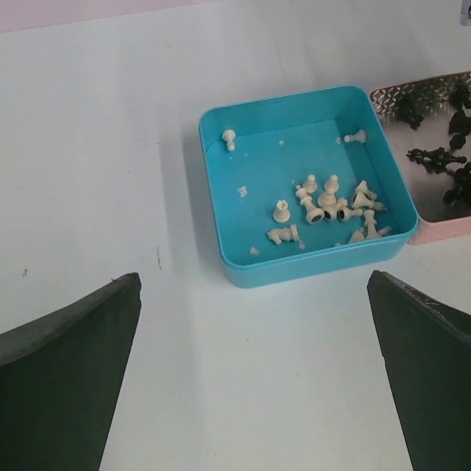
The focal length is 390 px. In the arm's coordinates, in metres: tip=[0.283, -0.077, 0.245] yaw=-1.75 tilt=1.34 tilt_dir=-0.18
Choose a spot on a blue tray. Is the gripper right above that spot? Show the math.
Blue tray: at (289, 135)
Where the gripper would land: (267, 364)
Gap right in the picture ≈ 0.031 m
Gap up in the picture ≈ 0.258 m
Picture right, in the arm's axes = (cos(yaw), sin(yaw)) = (cos(-1.75), sin(-1.75)) = (-0.178, -0.984)
Picture up, in the arm's axes = (-sin(yaw), cos(yaw)) = (0.984, -0.178)
Move = gap right × picture right + gap up × picture up = 0.031 × (-0.178, -0.984) + 0.258 × (0.984, -0.178) = (0.248, -0.076) m
Target = tip + move = (0.283, -0.077) + (0.248, -0.076) = (0.531, -0.153) m
Length of the move = √(0.248² + (-0.076)²) = 0.259 m
Lined up (within 0.02 m)? 0.259 ≥ 0.02, so no
